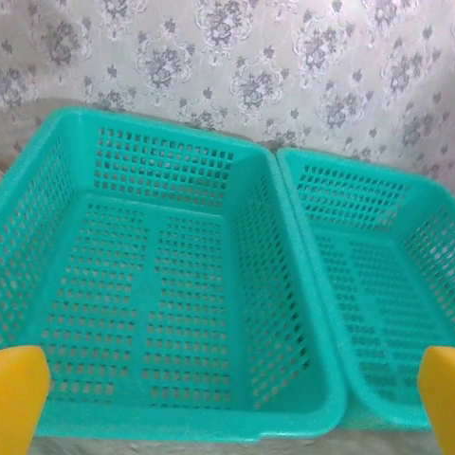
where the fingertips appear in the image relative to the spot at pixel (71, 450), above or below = above
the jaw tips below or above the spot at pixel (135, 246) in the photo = below
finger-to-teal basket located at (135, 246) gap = 0.355 m
